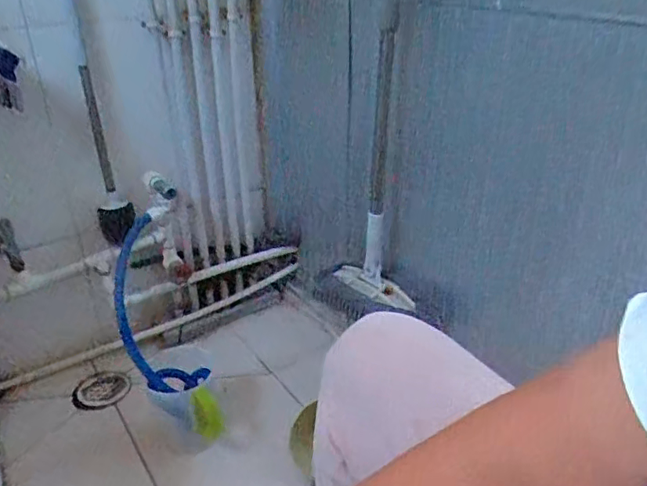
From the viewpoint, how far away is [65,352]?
108.9 centimetres

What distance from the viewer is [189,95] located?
986mm

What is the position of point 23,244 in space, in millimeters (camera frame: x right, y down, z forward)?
(-525, 3, 990)

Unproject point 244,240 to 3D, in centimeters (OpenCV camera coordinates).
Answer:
(-16.2, -0.6, 116.7)

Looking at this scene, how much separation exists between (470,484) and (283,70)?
0.787 m

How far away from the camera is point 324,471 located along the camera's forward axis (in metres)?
0.557

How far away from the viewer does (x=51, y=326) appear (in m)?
1.059

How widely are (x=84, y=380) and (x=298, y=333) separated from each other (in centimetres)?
44.9

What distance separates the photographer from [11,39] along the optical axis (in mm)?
888

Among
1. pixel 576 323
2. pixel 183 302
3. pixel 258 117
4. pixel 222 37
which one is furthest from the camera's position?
pixel 183 302

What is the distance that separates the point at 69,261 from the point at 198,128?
0.333 m

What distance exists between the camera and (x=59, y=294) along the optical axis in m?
1.045

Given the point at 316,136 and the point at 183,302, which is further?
the point at 183,302

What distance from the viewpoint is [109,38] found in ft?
3.025

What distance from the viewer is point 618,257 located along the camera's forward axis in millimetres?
734

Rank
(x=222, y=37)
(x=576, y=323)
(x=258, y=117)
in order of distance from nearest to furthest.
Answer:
(x=576, y=323) < (x=222, y=37) < (x=258, y=117)

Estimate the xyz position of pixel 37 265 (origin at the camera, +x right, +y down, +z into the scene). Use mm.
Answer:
(-511, 40, 1012)

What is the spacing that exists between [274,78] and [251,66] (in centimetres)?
4.6

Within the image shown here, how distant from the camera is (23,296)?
3.364ft

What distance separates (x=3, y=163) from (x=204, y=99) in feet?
1.111

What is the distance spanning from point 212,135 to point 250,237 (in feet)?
0.768

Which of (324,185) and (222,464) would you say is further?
(324,185)
